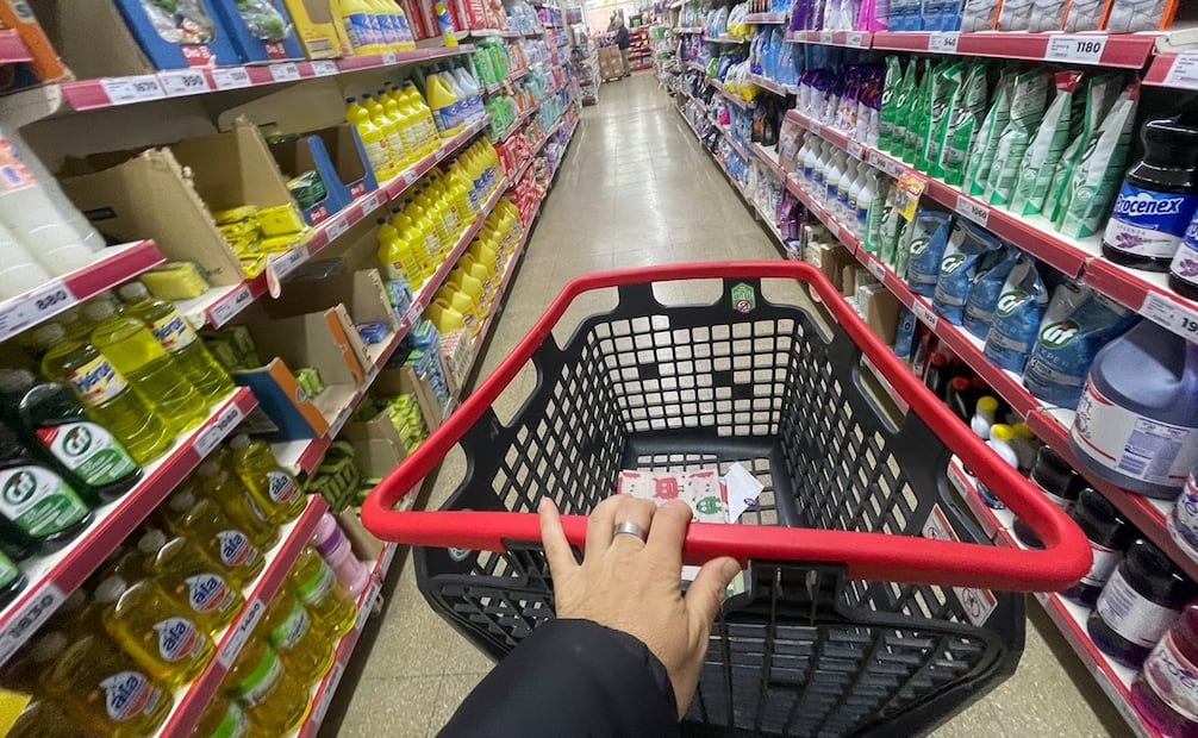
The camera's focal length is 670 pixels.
> I'd like to know the distance between the plastic packaged product at pixel (1099, 170) and the red basket handle at pixel (734, 537). Use millimetres.
790
> Compute the depth of the spot at pixel (183, 225) in camera coordinates. Use millimetres.
984
> How far from the camera would you say the plastic packaged product at pixel (1099, 170) is? Use millimetres.
894
> does the red basket handle at pixel (734, 537) sit further than 300 mm away from the lens
yes
> What's the camera's distance to the spot at pixel (6, 177)? Use millimetres.
748
> Let me know the depth of the spot at pixel (1104, 158). Use millimetres.
881
> Could you estimate how far the spot at pixel (681, 629) is from the camera? Use millimetres.
497
> Tell me the distance between the spot at pixel (681, 629) and the spot at pixel (1104, 158). Use millimetres.
857
